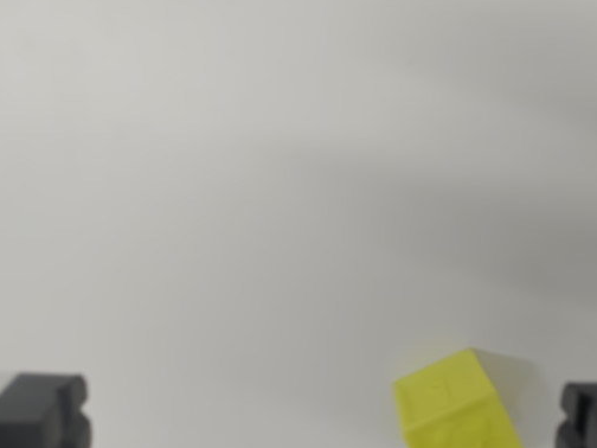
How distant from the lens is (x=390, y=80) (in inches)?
12.72

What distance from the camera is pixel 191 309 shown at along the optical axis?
1.169ft

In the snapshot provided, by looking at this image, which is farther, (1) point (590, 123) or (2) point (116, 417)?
(2) point (116, 417)

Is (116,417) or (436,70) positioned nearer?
(436,70)

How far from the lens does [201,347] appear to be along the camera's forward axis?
1.186ft

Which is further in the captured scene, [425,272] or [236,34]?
[425,272]

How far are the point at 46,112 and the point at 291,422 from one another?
0.748 feet

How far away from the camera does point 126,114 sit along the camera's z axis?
0.33m

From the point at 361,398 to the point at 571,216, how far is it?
164 millimetres

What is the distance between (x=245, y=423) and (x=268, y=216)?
0.433 ft

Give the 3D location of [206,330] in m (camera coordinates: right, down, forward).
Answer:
(-0.054, 0.063, 0.359)

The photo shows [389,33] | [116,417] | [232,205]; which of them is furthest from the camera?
[116,417]

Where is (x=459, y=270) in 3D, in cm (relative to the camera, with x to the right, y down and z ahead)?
(9.3, 2.7, 34.4)

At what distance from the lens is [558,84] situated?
320 mm

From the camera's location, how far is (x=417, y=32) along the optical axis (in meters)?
0.32

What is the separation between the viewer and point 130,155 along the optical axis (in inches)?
13.31

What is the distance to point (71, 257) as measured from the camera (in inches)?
13.87

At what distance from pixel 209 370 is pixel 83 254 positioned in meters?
0.10

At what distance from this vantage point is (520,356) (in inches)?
13.92

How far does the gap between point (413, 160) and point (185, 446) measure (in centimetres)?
22.4

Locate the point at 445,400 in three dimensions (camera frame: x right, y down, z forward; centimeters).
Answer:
(7.9, 9.4, 31.5)

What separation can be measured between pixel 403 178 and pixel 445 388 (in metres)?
0.12

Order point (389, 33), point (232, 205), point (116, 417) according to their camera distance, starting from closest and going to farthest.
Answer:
point (389, 33) → point (232, 205) → point (116, 417)
